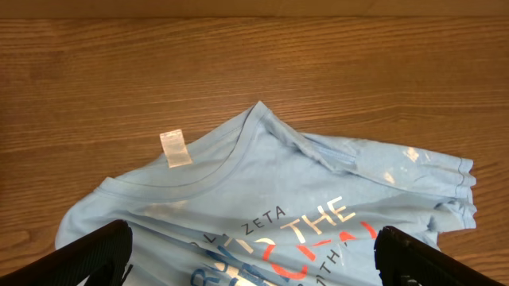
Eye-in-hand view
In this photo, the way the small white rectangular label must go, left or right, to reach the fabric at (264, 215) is right.
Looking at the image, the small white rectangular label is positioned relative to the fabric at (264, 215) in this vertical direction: up.
